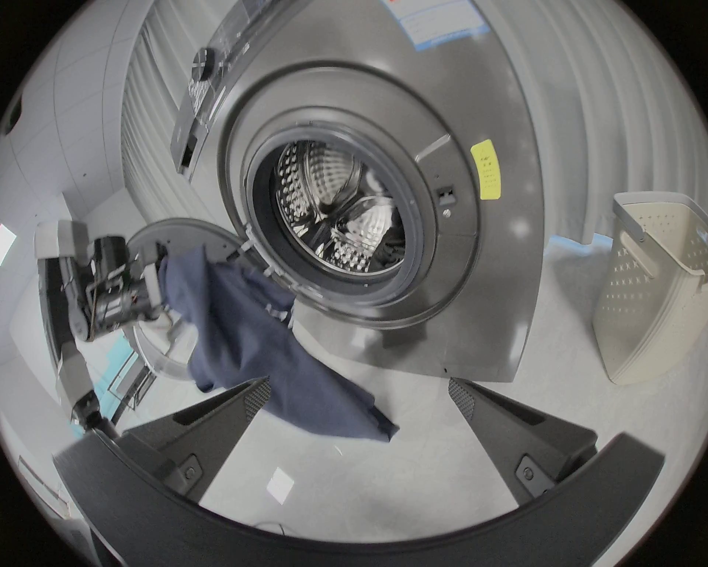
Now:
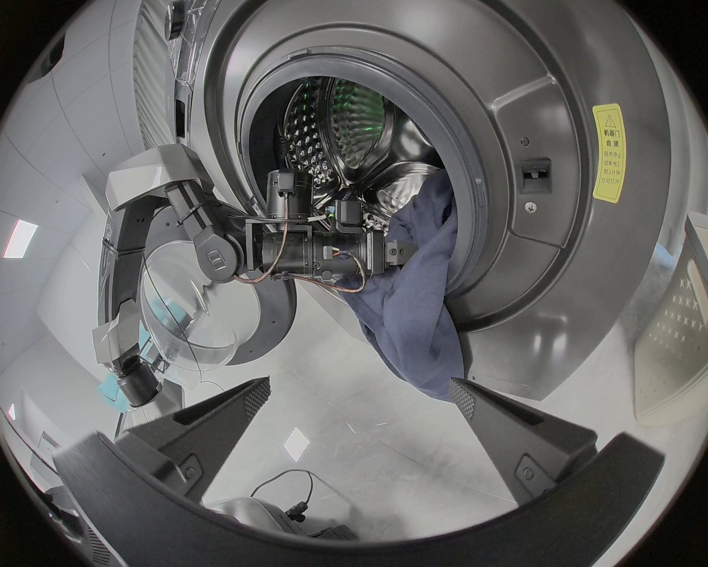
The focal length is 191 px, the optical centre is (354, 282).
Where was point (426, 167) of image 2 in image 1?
[387, 200]
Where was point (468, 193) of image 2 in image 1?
[407, 211]
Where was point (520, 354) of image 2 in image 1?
[476, 331]
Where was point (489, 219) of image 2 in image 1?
[423, 225]
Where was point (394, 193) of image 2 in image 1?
[362, 224]
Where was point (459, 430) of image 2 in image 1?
[445, 424]
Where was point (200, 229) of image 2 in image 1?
moved
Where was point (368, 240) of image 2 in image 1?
moved
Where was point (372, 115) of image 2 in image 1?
[344, 162]
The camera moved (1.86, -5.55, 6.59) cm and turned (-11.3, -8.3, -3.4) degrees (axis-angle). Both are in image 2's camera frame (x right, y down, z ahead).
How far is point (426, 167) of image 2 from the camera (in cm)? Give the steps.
In image 1: (387, 200)
Lens distortion: too large to triangulate
Estimated depth ≈ 36.2 cm
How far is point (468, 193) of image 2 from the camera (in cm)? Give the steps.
In image 1: (407, 211)
Lens distortion: too large to triangulate
Estimated depth ≈ 11.0 cm
